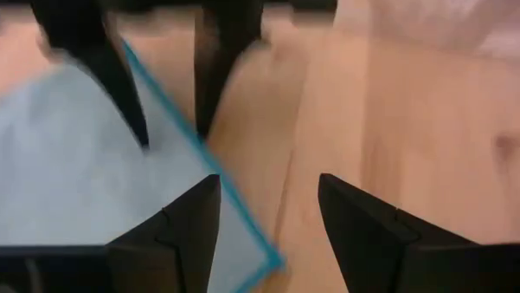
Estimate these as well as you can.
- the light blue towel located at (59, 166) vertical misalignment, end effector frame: 21 millimeters down
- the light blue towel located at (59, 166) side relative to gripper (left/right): left
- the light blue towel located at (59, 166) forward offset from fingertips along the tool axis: 62 millimeters
